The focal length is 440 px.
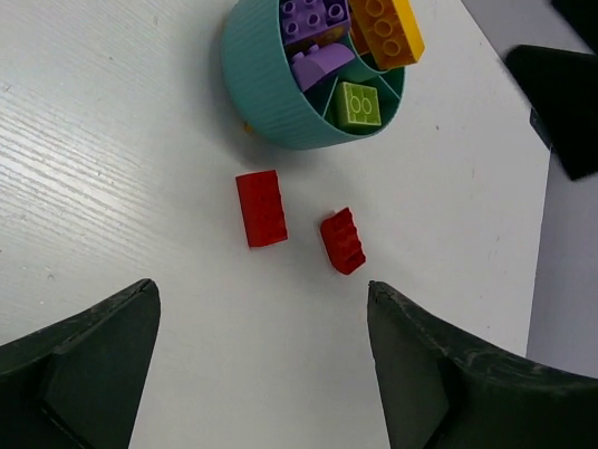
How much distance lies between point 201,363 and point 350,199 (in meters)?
0.238

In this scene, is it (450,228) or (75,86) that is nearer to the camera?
(75,86)

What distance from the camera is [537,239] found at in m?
0.831

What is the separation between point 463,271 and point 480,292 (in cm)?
5.9

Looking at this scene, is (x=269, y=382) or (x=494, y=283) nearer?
(x=269, y=382)

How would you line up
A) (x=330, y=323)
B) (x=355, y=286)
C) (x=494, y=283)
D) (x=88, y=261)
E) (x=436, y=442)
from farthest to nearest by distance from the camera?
1. (x=494, y=283)
2. (x=355, y=286)
3. (x=330, y=323)
4. (x=88, y=261)
5. (x=436, y=442)

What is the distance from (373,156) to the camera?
1.691ft

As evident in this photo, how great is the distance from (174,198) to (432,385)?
0.958ft

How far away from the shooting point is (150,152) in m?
0.333

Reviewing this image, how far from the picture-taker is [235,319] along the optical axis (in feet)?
1.234

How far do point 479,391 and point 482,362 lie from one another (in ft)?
0.046

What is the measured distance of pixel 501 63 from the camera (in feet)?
2.490

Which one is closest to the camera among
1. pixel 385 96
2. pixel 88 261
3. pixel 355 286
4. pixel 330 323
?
pixel 88 261

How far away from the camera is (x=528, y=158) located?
0.822m

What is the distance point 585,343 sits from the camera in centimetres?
77.4

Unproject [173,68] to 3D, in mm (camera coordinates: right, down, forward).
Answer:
(-101, -125, 350)

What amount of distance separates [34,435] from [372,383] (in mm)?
465

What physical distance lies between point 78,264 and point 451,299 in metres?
0.493

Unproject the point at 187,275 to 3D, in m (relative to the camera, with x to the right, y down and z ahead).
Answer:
(-0.090, 0.041, 0.348)

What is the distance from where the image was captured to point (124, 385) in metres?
0.112

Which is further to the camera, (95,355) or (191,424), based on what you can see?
(191,424)

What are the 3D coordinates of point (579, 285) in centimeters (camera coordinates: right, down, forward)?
(51.5, 11.2, 81.9)

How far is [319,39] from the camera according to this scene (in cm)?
31.1
